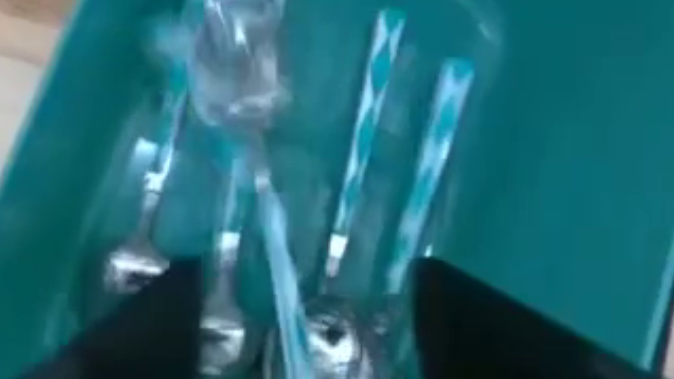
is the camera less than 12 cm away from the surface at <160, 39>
No.
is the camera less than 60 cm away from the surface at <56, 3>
Yes.
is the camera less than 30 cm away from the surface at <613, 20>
Yes.
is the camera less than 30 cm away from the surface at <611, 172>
Yes.
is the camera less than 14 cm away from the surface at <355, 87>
No.
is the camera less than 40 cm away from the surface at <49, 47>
Yes.
